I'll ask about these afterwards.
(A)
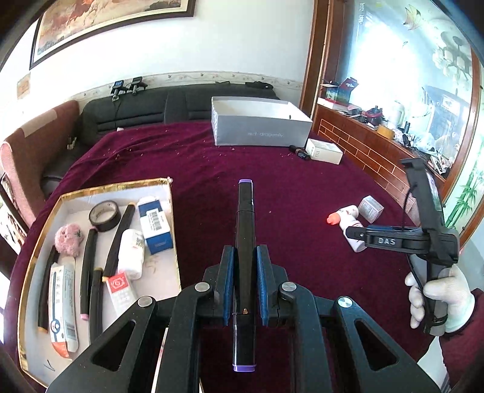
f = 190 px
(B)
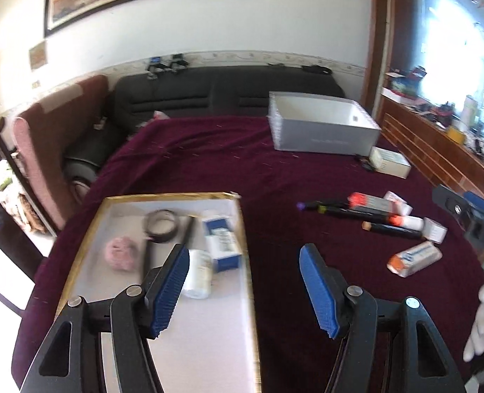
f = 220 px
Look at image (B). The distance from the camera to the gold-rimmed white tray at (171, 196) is 0.337m.
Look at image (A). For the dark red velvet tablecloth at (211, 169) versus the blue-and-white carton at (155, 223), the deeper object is the dark red velvet tablecloth.
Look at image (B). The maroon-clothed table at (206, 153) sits 0.523m from the camera.
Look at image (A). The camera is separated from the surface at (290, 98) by 1.701m.
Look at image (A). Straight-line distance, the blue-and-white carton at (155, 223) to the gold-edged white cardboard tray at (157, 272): 0.061m.
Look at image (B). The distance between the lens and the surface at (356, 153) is 0.536m.
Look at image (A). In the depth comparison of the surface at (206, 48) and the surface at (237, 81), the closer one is the surface at (206, 48).
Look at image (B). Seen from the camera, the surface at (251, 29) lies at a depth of 1.298m.
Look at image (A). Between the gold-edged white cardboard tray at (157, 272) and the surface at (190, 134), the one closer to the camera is the gold-edged white cardboard tray at (157, 272).
